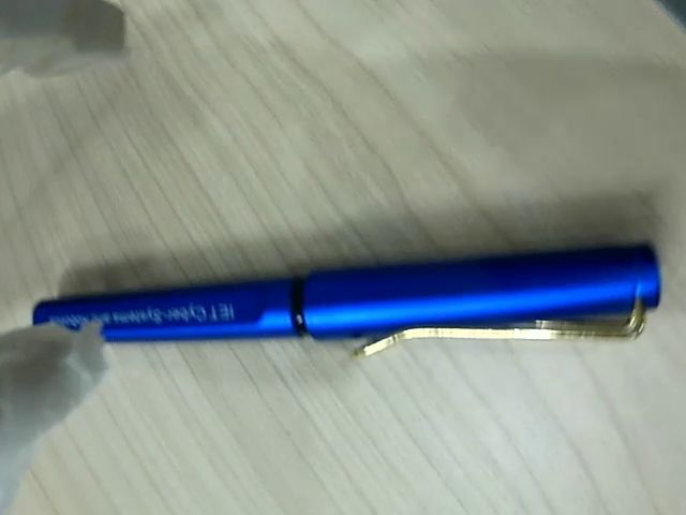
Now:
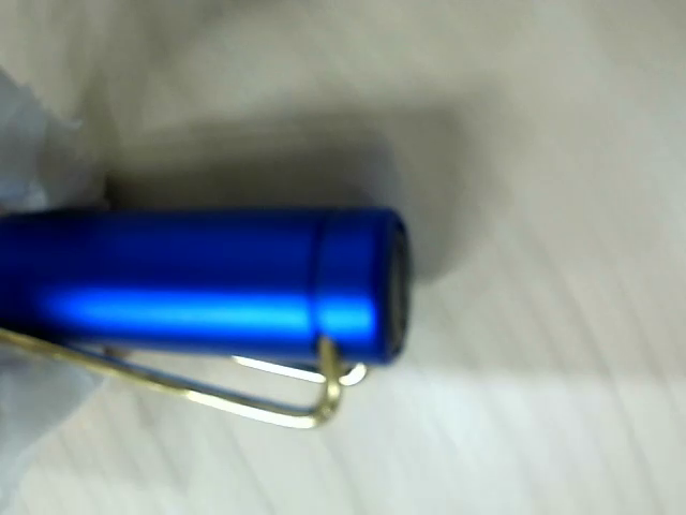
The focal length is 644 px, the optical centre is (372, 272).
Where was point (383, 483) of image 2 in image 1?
[624, 405]
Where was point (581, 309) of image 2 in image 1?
out of view
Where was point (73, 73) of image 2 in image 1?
[416, 224]
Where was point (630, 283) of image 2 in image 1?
out of view
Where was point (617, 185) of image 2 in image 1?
out of view
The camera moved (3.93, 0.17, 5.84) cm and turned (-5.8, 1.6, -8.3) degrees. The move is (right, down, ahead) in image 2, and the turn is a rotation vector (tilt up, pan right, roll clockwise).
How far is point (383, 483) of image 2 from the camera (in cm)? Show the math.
Same point in image 1: (624, 405)
Lens distortion: too large to triangulate
Estimated depth ≈ 5.2 cm
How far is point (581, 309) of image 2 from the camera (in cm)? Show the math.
Same point in image 1: out of view, so can't triangulate
Estimated depth ≈ 4.8 cm
